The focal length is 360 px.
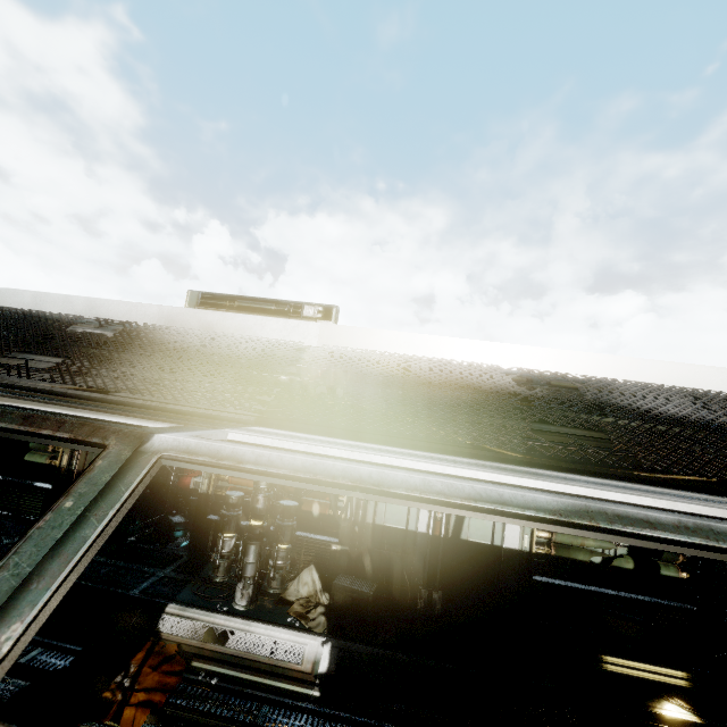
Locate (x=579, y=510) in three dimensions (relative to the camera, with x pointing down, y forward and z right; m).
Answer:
(0.42, 1.03, 0.61)

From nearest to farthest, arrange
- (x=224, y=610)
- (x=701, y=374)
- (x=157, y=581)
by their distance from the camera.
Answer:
1. (x=701, y=374)
2. (x=224, y=610)
3. (x=157, y=581)

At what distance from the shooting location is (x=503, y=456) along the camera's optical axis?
6.25ft

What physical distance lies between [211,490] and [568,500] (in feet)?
29.1

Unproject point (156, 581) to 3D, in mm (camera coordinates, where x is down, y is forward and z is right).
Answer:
(4231, 7070, -4032)

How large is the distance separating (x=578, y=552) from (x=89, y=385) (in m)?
8.83

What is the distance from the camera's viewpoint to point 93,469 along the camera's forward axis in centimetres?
110

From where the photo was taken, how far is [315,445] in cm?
152

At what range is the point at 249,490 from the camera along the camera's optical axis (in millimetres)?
8539

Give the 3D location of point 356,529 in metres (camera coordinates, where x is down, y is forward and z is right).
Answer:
(3.68, 8.04, -0.16)

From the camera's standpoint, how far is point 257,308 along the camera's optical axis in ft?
20.3

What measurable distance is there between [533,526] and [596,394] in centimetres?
193

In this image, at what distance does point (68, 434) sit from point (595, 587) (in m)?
9.58

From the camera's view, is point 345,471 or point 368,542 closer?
point 345,471

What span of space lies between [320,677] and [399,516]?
3.13 meters

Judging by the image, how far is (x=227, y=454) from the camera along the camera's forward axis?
3.79 feet

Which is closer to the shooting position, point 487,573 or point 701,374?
point 701,374

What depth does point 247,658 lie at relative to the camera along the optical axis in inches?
230

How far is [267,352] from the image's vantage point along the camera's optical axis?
282 cm

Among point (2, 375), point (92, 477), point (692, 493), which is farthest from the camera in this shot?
point (2, 375)

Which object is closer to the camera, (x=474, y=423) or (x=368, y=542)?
(x=474, y=423)

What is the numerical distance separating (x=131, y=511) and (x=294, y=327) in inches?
330

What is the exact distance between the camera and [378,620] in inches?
260
